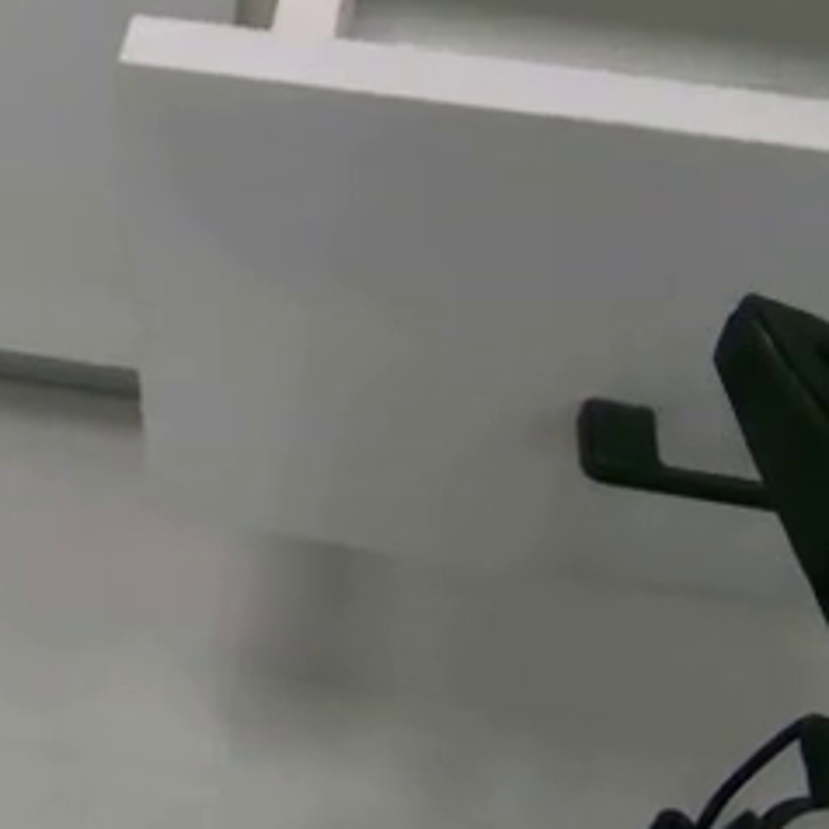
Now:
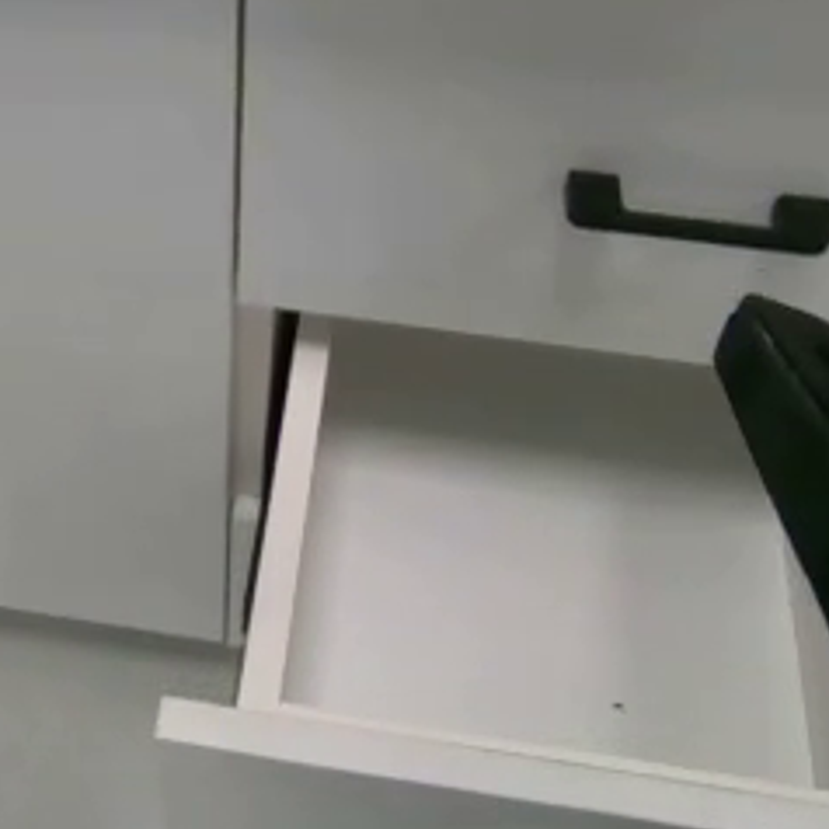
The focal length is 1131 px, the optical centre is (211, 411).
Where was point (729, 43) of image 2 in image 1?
out of view
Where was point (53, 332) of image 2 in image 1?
out of view
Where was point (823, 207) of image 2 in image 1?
out of view
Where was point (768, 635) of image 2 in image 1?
out of view
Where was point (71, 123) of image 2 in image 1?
out of view
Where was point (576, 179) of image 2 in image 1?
out of view
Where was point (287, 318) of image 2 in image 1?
out of view
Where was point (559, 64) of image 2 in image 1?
out of view
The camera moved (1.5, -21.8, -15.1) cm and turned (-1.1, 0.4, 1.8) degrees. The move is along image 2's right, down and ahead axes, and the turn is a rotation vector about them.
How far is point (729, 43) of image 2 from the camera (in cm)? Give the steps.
Match in image 1: out of view, so can't triangulate
Estimated depth ≈ 37.4 cm
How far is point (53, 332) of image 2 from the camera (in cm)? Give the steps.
Match in image 1: out of view, so can't triangulate
Estimated depth ≈ 56.3 cm
